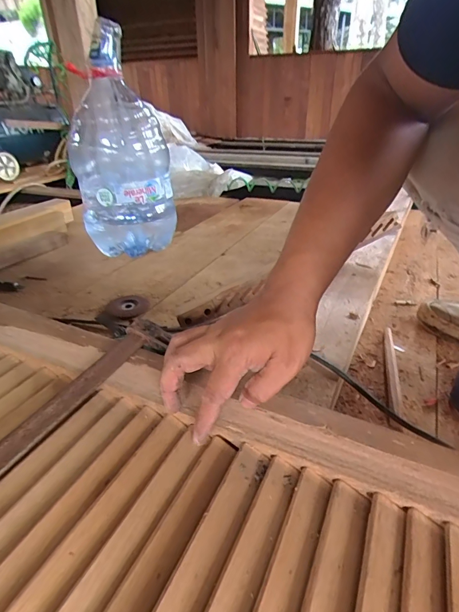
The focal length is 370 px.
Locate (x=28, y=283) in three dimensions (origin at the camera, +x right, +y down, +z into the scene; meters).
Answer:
(-0.476, -0.054, 0.874)

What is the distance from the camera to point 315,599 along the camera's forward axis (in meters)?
0.219

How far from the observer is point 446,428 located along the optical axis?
1.583ft

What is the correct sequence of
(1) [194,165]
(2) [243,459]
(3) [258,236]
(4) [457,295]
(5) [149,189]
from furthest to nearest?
(1) [194,165] > (3) [258,236] > (5) [149,189] > (4) [457,295] > (2) [243,459]

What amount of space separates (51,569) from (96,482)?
0.061 meters

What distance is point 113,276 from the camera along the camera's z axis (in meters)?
0.906

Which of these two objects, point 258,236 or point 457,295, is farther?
point 258,236

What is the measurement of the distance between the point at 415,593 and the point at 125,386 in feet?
0.887

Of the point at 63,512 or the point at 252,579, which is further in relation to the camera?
the point at 63,512

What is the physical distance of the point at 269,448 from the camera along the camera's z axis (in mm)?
304

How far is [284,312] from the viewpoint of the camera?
1.027 feet

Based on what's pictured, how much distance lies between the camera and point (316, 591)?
223mm

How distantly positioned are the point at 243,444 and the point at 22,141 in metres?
2.255

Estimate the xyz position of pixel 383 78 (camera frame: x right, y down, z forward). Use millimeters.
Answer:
(145, -213, 346)

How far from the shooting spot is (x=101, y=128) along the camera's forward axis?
0.864 m

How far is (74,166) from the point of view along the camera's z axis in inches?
37.60

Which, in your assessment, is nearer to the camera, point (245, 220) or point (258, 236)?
point (258, 236)

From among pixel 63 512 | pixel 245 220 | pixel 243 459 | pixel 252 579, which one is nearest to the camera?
pixel 252 579

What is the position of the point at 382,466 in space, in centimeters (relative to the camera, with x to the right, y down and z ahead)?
(11.9, 12.5, 28.7)

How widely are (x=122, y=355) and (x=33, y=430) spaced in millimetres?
110

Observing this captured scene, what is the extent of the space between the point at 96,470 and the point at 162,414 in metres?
0.073

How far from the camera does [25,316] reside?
459 mm

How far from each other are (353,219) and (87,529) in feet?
1.074
